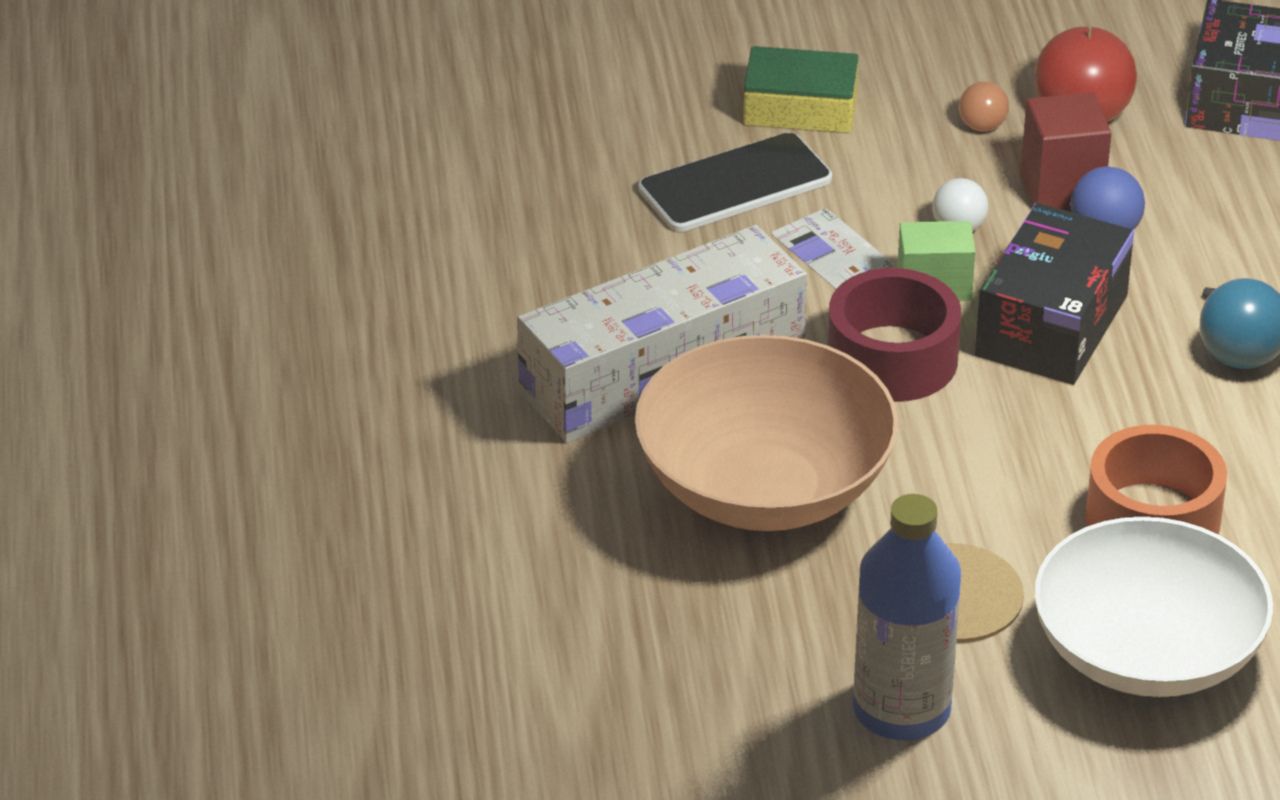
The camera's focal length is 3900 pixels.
Q: Looking at the ball near <984, 106>, how wide is it?
A: 0.04 m.
Q: Does the bowl near <766, 430> fit in 0.095 m of space side to side? Yes or no?
A: No.
Q: For the roll of tape near <902, 309>, is its width over 0.05 m? Yes or no?
A: Yes.
